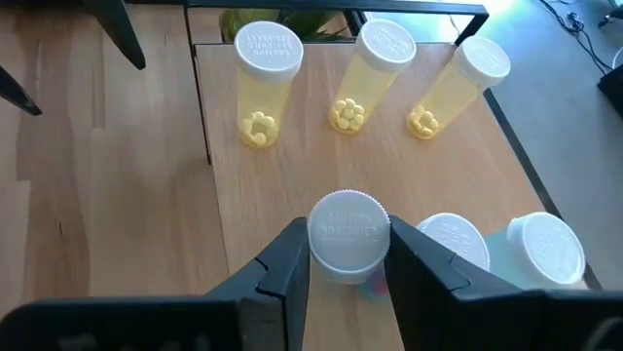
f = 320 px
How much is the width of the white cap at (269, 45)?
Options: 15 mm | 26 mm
26 mm

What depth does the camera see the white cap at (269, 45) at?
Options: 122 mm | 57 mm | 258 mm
122 mm

